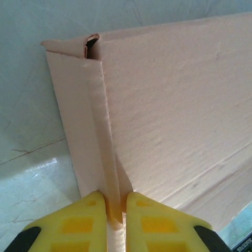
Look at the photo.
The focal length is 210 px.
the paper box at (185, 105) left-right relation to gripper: right
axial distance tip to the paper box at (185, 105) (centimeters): 2.1
